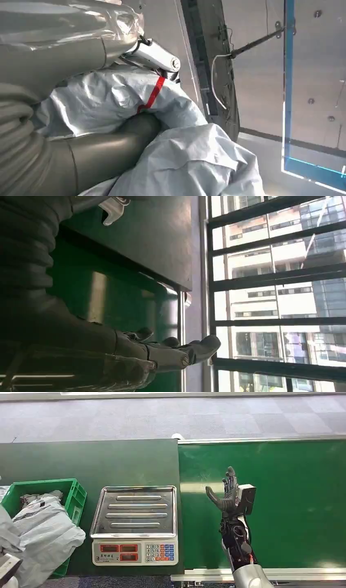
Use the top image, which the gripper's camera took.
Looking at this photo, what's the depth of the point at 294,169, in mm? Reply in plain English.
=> The camera is separated from the point at 294,169 by 1358 mm.
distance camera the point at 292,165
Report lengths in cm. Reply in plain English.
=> The distance from the camera to the point at 292,165 is 138.3 cm.
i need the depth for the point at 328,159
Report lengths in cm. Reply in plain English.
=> The point at 328,159 sits 142.2 cm from the camera.
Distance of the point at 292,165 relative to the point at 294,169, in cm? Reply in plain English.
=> The actual distance between the point at 294,169 and the point at 292,165 is close to 3.4 cm.
